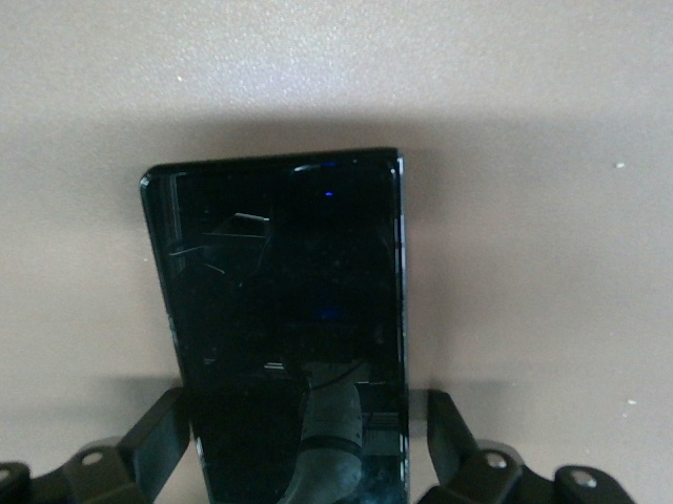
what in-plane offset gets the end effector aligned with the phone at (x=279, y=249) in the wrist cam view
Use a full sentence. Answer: Before approaching the phone, the arm must first move 0.6 centimeters to the left and 6.7 centimeters up.
